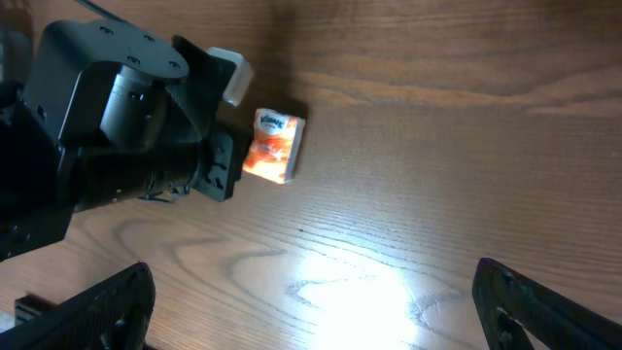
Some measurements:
Tool tip moves 20 cm along its heading. Still short of the small orange tissue pack afterwards? Write 1 for yes and 0 for no.
=> 1
For alignment with the small orange tissue pack, is a rightward move of the end effector required? Write 1 for yes and 0 for no.
=> 0
